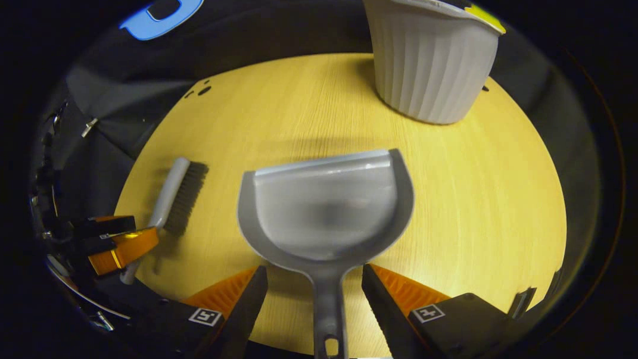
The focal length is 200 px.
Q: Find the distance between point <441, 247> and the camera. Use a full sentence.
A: Along the camera's viewing axis, point <441, 247> is 172mm out.
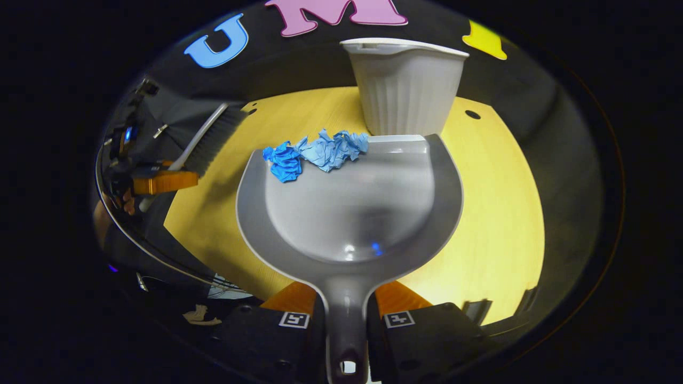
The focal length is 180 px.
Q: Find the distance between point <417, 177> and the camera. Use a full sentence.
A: Along the camera's viewing axis, point <417, 177> is 149mm out.
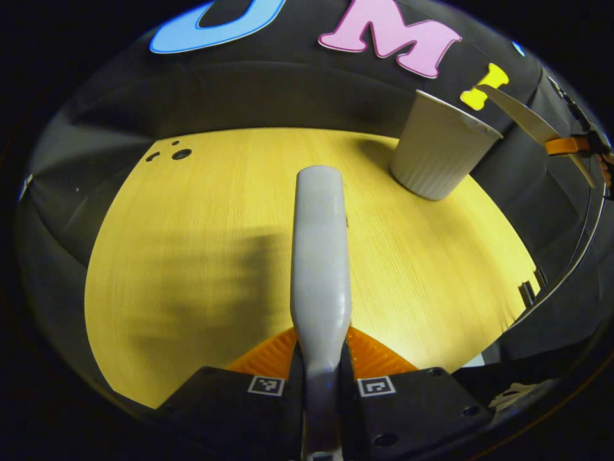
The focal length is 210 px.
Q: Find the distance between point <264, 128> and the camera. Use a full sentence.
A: Along the camera's viewing axis, point <264, 128> is 508mm out.
